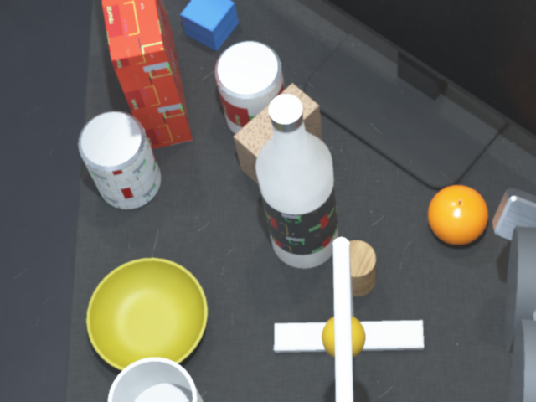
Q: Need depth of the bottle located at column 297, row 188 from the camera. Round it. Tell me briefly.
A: Estimated at 4 feet.
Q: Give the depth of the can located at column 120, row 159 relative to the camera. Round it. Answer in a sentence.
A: The can located at column 120, row 159 sits about 4 feet away.
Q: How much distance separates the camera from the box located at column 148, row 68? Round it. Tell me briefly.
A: Somewhere near 4 feet.
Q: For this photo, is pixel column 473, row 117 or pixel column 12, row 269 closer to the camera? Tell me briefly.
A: Pixel column 473, row 117.
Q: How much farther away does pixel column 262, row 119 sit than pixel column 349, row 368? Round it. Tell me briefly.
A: Around 1 foot, I think.
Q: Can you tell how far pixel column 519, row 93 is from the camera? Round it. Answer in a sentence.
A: I'd estimate 4 feet.
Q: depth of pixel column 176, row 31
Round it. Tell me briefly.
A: Estimated at 5 feet.
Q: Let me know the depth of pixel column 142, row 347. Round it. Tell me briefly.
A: Roughly 4 feet from the viewpoint.
